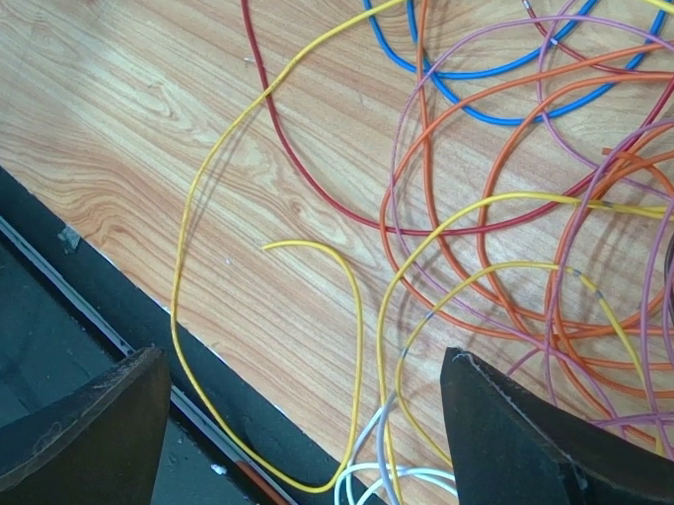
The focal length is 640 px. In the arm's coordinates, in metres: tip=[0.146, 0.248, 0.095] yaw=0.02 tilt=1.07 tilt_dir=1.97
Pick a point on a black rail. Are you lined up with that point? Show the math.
Black rail: pixel (51, 339)
Spot straight below the gripper: (443, 355)
Error right in the picture: about -0.227 m
Error up in the picture: about 0.007 m
Picture right, in the arm's axes = (cos(yaw), sin(yaw)) = (cos(0.02), sin(0.02)) = (1.000, 0.020)
Picture up, in the arm's axes = (-sin(yaw), cos(yaw)) = (-0.020, 1.000)
Move = error right * picture right + error up * picture up = -0.227 * (1.000, 0.020) + 0.007 * (-0.020, 1.000) = (-0.227, 0.002) m
New position = tip + move = (0.146, 0.248) + (-0.227, 0.002) = (-0.081, 0.250) m
Length of the move = sqrt((-0.227)^2 + 0.002^2) = 0.227 m
Lined up (within 0.02 m)? 0.227 >= 0.02, so no
